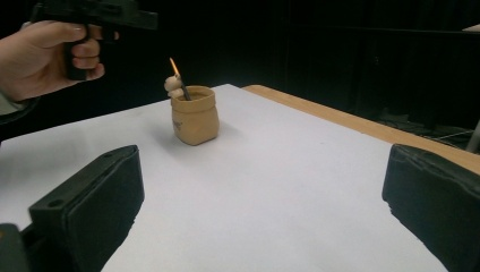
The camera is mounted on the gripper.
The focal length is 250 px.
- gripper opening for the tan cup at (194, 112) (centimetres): 7.2
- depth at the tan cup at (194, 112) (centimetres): 37.5
